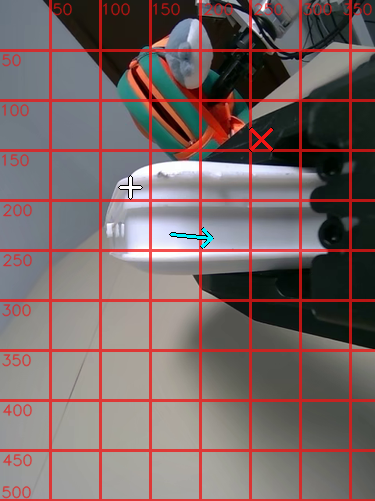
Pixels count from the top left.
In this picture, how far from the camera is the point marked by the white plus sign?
The depth of the point marked by the white plus sign is 7.9 centimetres.
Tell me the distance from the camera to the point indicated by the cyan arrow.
The point indicated by the cyan arrow lies at roughly 7.8 centimetres from the camera.
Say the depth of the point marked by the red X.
The distance between the camera and the point marked by the red X comes out to 8.1 centimetres.
